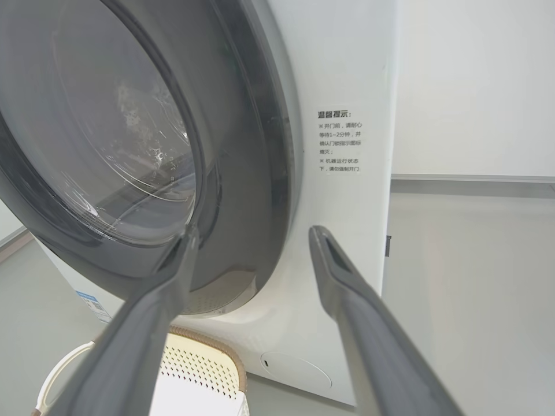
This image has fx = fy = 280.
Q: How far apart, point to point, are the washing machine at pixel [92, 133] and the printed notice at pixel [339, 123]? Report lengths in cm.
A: Looks like 31cm.
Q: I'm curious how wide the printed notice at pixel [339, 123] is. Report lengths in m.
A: My estimate is 0.03m.
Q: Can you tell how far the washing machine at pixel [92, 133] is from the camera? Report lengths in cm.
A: Somewhere near 36cm.
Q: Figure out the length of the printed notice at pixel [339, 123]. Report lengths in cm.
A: I make the printed notice at pixel [339, 123] about 5cm.
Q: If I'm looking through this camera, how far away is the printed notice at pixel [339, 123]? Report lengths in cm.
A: About 19cm from the camera.
